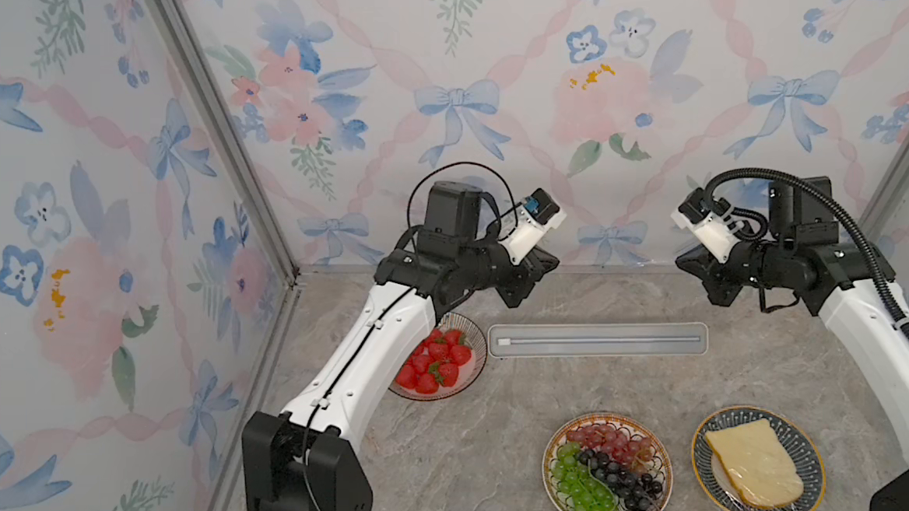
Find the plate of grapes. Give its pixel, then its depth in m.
(602, 474), 0.896 m
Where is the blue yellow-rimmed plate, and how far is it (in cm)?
(755, 462), 91.7 cm
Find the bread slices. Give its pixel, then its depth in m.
(764, 472), 0.903 m
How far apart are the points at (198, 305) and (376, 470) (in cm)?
40.3
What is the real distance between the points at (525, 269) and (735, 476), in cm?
47.3
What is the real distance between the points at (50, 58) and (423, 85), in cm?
48.7
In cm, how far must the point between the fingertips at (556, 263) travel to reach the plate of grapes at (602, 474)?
33.3
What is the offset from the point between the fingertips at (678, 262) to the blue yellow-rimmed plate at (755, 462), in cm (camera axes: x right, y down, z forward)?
14.3, 30.6, 8.4
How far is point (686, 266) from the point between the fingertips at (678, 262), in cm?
1.7
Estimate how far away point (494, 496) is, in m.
0.924
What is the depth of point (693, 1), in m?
0.864
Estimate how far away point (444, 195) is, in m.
0.641
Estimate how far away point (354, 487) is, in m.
0.502
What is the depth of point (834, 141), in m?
1.041
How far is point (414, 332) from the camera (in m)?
0.587
